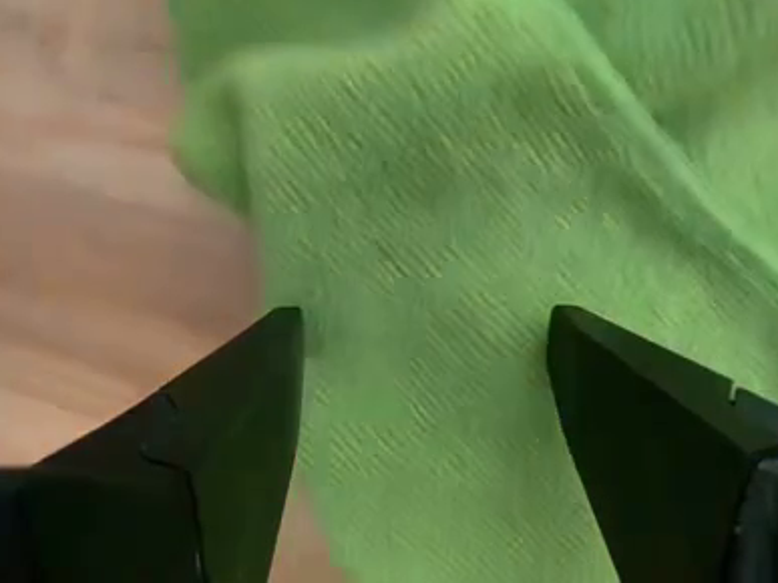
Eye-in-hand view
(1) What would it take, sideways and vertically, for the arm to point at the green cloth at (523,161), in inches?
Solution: 0.7 inches right and 0.9 inches up in the tool frame.
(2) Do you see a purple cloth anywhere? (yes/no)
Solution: No
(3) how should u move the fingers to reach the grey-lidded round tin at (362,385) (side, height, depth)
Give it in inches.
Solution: I'd need a view that shows the grey-lidded round tin, and this one doesn't.
